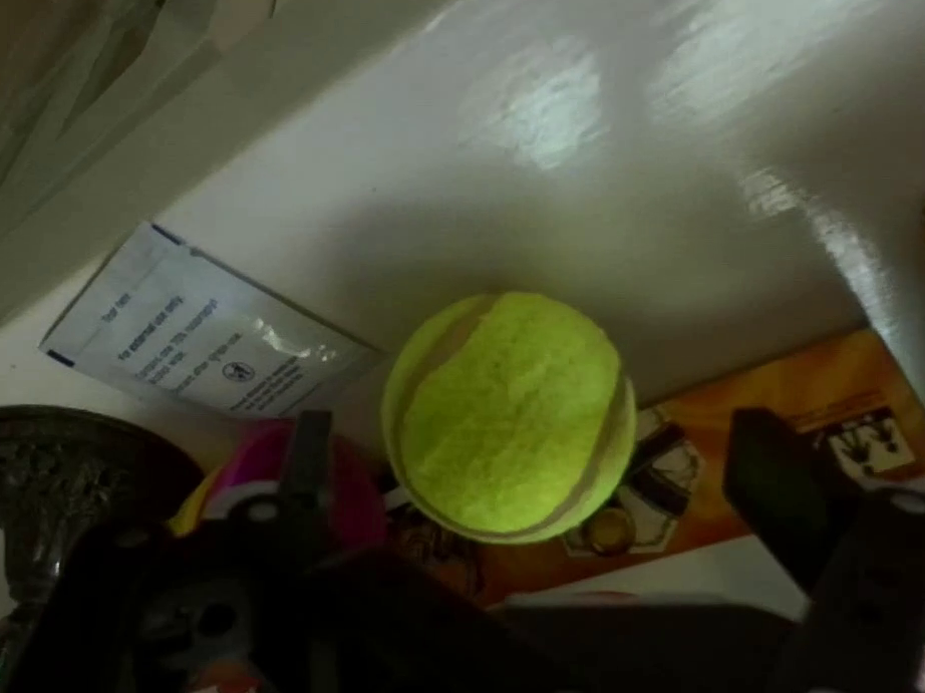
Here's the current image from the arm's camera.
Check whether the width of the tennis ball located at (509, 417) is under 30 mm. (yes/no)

No.

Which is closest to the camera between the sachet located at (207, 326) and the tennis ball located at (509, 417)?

The tennis ball.

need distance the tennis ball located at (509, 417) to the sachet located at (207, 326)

89 mm.

